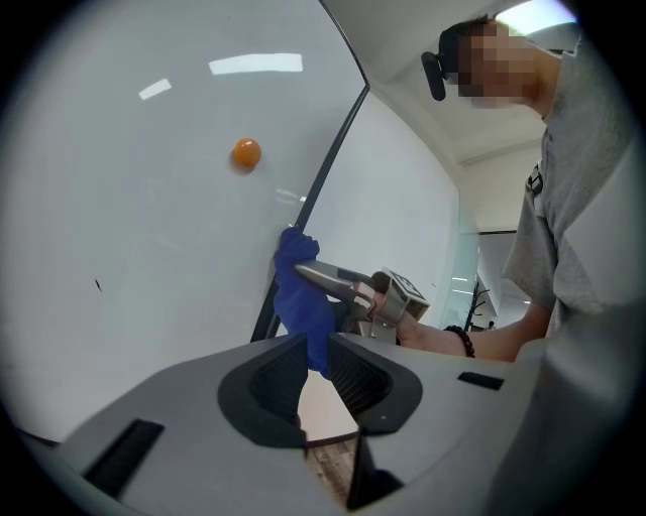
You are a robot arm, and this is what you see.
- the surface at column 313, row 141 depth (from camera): 20.4 cm.
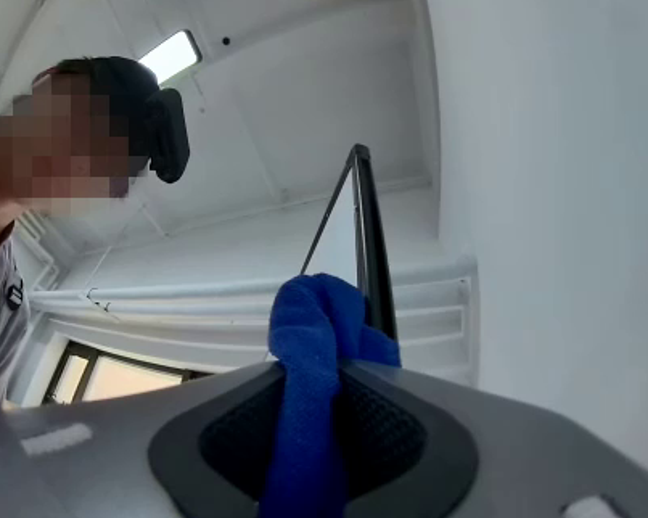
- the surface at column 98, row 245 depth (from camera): 292.5 cm.
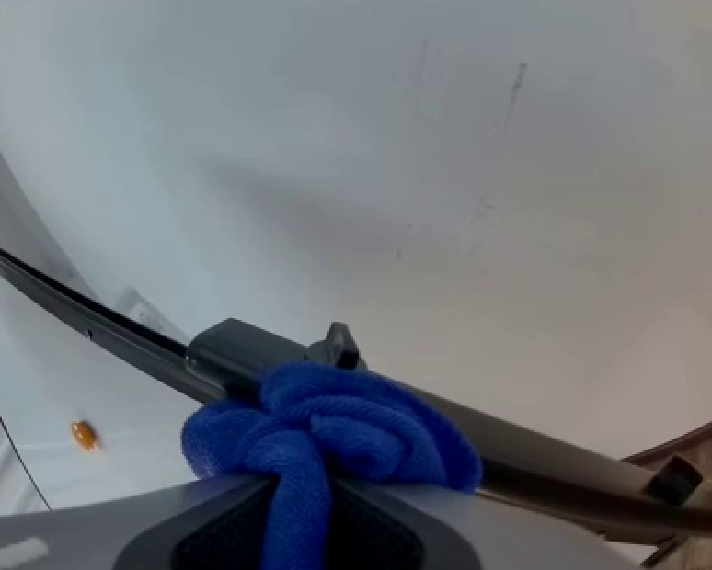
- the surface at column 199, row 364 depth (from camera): 10.0 cm.
